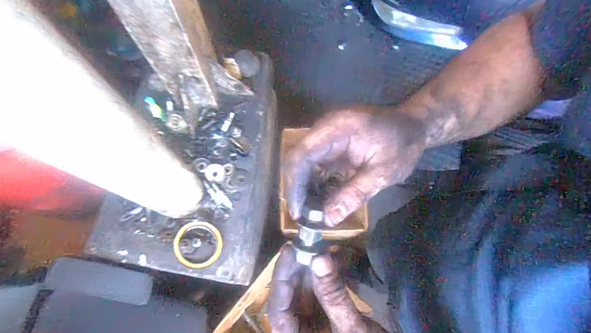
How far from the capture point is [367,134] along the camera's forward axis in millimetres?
233

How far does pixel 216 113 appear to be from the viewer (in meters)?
0.805

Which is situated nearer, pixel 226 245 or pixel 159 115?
pixel 226 245

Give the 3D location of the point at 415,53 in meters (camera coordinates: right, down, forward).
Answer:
(0.423, -0.397, 1.124)

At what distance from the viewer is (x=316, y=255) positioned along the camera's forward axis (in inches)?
9.16

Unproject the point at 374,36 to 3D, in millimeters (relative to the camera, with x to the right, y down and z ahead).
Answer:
(268, -440, 1086)

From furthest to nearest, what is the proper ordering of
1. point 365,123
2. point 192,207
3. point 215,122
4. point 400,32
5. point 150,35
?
1. point 400,32
2. point 215,122
3. point 192,207
4. point 150,35
5. point 365,123

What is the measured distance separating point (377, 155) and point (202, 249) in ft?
1.847

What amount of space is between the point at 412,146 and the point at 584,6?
0.986 meters

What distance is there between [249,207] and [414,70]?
81.7 centimetres

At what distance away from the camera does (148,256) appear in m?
0.711

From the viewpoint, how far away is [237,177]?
30.32 inches

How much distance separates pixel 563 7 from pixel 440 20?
308mm

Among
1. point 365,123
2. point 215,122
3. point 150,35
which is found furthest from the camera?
point 215,122

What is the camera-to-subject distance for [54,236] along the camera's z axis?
695 mm

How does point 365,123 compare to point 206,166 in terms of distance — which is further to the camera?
point 206,166

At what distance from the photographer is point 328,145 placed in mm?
232

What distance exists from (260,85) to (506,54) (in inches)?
28.41

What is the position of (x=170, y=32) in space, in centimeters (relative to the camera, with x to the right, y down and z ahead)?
(-21.9, -23.4, 55.9)

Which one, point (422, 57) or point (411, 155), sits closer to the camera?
point (411, 155)

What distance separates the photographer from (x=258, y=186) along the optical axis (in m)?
0.812

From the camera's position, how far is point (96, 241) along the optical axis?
2.369 ft

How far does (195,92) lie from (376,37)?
26.45 inches
